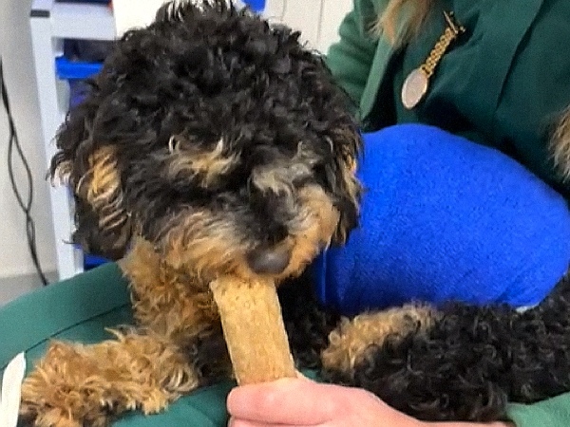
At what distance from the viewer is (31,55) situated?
6.36ft

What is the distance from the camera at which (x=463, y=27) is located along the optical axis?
1.07 metres

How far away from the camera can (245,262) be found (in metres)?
0.76

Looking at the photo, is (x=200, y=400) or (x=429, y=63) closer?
(x=200, y=400)

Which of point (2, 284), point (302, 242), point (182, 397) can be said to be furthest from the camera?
point (2, 284)

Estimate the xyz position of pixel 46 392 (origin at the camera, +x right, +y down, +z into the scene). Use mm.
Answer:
(-223, 167, 909)

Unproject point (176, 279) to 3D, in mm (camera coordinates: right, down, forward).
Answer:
(-105, 63, 937)

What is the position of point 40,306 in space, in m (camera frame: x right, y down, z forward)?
(-0.26, 0.10, 1.05)

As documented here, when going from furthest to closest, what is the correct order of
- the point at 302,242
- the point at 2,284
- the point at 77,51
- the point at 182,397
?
the point at 2,284
the point at 77,51
the point at 182,397
the point at 302,242

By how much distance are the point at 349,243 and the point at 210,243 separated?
0.20m

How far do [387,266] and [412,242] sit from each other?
36 millimetres

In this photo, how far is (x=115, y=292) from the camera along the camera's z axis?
1.08m

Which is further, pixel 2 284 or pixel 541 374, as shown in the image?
pixel 2 284

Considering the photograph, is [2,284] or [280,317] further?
[2,284]

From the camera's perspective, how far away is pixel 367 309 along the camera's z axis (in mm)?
959

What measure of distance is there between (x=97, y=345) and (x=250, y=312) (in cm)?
26

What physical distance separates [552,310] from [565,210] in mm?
107

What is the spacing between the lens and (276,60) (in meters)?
0.83

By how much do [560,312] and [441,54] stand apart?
334 mm

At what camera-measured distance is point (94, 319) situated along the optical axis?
3.47 feet

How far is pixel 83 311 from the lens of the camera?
3.47 feet

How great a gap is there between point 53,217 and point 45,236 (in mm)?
318

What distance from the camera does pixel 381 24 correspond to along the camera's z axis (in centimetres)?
118
